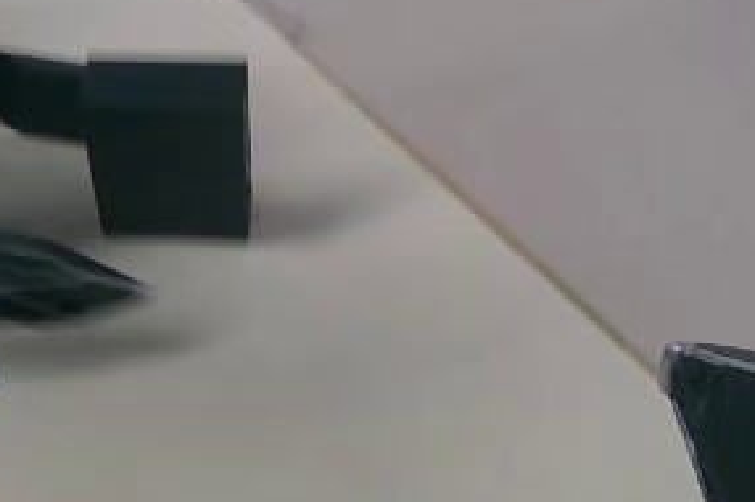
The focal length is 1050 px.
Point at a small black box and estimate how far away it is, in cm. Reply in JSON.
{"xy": [162, 122], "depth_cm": 27.0}
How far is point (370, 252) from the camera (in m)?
0.304
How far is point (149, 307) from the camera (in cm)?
28.1
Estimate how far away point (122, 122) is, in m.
0.269
